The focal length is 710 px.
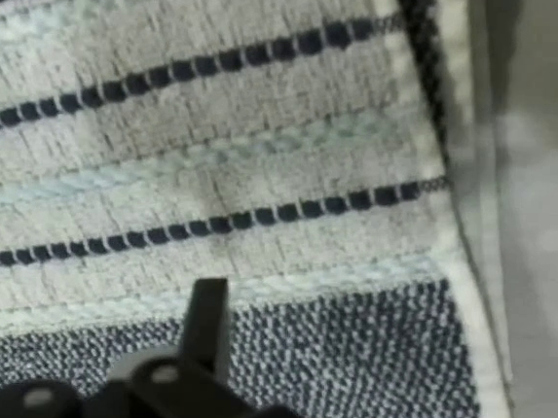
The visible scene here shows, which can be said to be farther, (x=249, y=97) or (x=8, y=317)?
(x=8, y=317)

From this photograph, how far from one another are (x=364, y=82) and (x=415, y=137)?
17 millimetres

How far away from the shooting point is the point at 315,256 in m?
0.181

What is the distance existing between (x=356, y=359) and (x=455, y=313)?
0.030 m

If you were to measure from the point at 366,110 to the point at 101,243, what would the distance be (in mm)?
81

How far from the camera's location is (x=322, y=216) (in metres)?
0.174

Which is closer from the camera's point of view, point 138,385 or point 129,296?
point 138,385

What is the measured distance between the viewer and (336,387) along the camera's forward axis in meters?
0.198

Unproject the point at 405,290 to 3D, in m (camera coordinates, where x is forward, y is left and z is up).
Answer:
(0.180, -0.032, -0.021)

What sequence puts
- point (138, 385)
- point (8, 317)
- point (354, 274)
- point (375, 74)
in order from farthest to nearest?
point (8, 317) → point (354, 274) → point (375, 74) → point (138, 385)

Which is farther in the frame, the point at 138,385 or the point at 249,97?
the point at 249,97

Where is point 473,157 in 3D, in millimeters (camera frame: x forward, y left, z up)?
(170, -46, 12)

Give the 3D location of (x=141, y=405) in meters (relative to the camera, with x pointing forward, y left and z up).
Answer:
(0.109, 0.021, -0.030)

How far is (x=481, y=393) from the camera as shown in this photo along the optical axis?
191 mm

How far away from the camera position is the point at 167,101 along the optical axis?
166mm

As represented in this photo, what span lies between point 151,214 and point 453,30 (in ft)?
0.282

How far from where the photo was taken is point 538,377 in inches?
8.28

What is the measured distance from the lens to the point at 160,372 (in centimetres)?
11.4

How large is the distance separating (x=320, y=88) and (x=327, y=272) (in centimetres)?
5.0

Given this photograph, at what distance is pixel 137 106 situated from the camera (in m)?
0.168

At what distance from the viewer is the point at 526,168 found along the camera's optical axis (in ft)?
0.577

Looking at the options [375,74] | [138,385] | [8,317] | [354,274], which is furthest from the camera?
[8,317]

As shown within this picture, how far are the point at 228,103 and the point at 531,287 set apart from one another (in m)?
0.098
